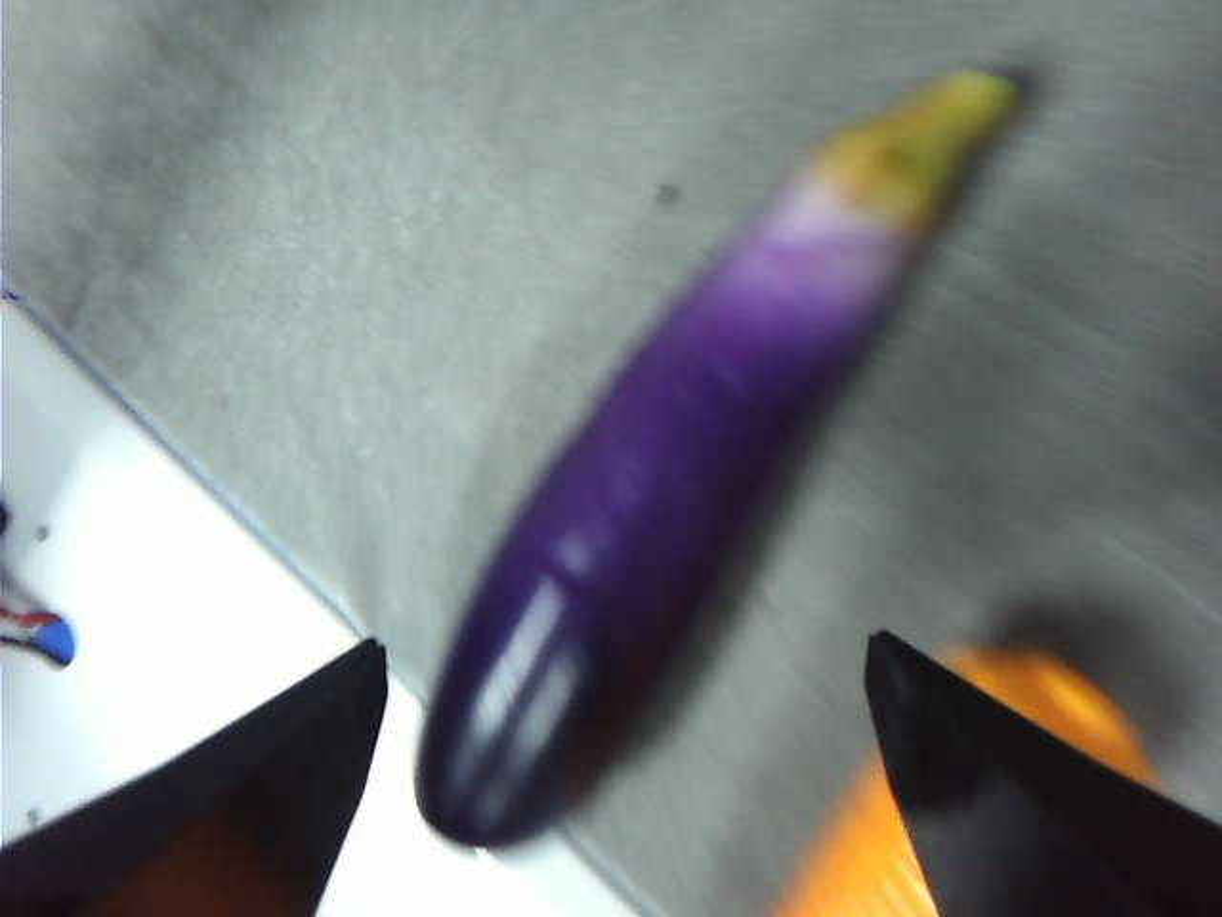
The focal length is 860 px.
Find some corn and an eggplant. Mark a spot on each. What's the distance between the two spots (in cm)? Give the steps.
Corn: at (863, 853), depth ≈ 16.4 cm
Eggplant: at (671, 478), depth ≈ 19.1 cm
Gap in the image plane ≈ 7.9 cm
Depth gap = 19.1 - 16.4 = 2.7 cm
Distance = sqrt(gap in the image plane^2 + depth gap^2) = sqrt(7.9^2 + 2.7^2) = 8.3 cm
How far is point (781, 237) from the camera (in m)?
0.188
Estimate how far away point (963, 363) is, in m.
0.179
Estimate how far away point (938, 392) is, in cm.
18.2
